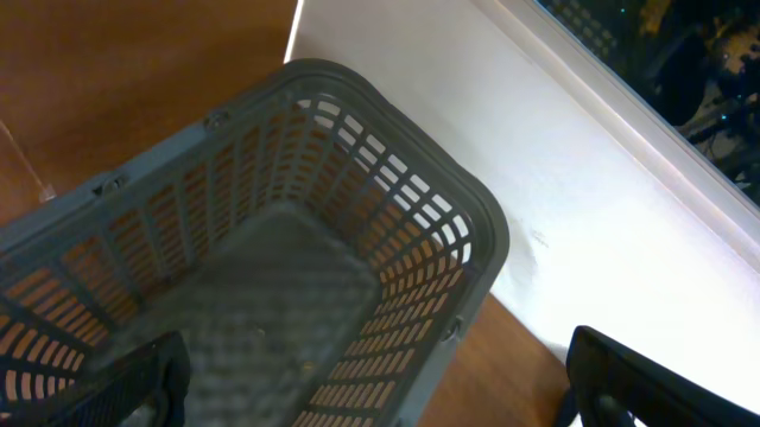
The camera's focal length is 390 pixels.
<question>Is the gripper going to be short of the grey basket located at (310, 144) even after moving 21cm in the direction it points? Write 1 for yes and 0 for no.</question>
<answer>1</answer>
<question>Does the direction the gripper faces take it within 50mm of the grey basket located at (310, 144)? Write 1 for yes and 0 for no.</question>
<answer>0</answer>
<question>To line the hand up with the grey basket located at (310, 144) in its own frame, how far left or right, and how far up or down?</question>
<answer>left: 9.4cm, then down: 6.8cm</answer>
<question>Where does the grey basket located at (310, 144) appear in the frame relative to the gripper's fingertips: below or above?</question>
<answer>above</answer>
